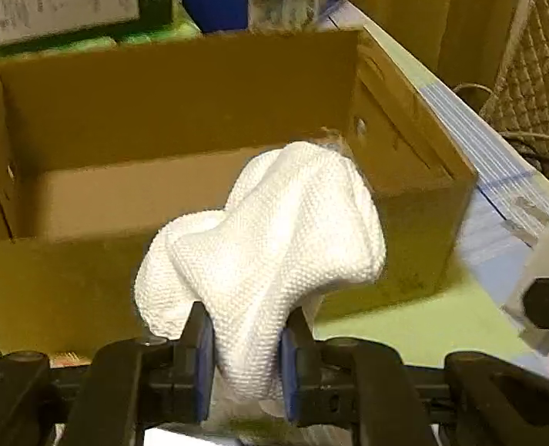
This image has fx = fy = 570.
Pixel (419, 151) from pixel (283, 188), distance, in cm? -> 31 cm
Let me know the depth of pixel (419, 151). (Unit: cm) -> 43 cm
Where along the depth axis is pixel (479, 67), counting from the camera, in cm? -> 116 cm
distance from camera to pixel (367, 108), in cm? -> 52 cm
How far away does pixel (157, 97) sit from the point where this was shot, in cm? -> 50 cm
